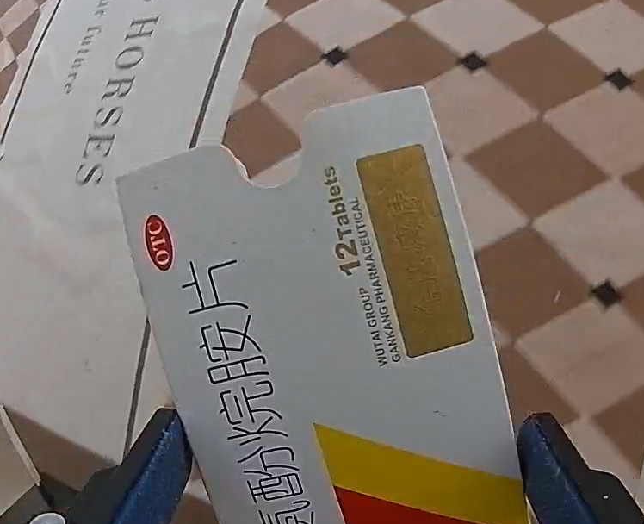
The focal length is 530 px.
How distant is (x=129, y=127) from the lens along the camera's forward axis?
35.8 centimetres

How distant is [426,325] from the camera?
11.1 cm

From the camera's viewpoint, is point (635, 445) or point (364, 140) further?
point (635, 445)

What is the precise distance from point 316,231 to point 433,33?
23.4 cm

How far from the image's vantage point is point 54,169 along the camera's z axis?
378 millimetres

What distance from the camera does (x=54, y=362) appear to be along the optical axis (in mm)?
338

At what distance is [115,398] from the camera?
31.5cm

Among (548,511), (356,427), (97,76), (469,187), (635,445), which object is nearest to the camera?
(548,511)

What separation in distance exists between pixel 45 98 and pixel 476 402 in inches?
17.23

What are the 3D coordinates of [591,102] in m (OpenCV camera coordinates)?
(0.145, -0.088, 0.256)

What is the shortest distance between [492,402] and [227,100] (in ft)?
0.915

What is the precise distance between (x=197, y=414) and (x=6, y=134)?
0.423m

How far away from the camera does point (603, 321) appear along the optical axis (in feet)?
0.762

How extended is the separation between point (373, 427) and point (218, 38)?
31.7 centimetres

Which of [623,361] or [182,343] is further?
[623,361]

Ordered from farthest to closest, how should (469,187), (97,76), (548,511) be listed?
(97,76)
(469,187)
(548,511)

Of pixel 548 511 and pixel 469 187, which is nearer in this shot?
pixel 548 511

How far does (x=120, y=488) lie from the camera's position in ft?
0.276

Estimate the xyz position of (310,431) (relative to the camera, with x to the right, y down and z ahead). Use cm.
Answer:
(-0.3, 3.7, 11.2)

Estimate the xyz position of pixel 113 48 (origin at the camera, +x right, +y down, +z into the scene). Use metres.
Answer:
(-0.170, -0.173, 0.386)

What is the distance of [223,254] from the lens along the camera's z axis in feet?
0.379

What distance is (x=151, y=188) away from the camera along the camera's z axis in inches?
4.69

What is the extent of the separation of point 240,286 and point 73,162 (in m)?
0.319
